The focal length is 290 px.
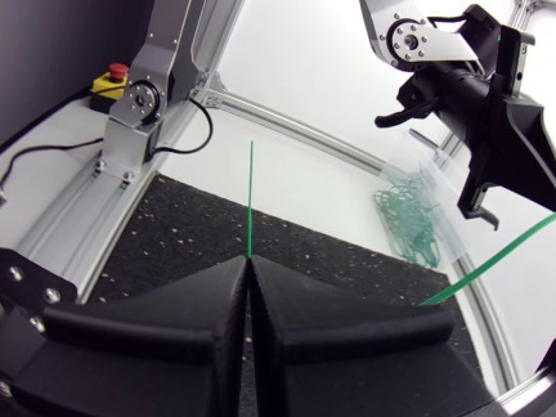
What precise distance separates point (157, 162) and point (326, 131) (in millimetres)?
503

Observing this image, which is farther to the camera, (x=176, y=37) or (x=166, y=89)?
(x=166, y=89)

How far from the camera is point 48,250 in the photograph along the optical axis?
20.4 cm

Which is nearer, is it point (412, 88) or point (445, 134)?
point (412, 88)

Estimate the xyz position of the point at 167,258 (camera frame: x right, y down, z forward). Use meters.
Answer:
(-0.117, 0.055, 0.296)

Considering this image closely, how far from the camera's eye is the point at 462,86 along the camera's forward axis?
0.184 metres

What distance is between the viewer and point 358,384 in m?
0.036

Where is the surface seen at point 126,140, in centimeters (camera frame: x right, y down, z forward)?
(-17.5, -7.7, 30.2)

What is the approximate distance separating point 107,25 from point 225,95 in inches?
66.76

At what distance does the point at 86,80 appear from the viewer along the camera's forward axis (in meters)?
1.646

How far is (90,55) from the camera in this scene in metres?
1.523

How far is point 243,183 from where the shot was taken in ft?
1.582

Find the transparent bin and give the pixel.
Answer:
(412,213)

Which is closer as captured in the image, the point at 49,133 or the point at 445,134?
the point at 49,133

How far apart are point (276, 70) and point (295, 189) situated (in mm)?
320

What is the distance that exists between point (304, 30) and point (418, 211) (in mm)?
473

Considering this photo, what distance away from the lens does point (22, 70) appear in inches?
36.75

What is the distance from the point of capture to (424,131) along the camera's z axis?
760 mm
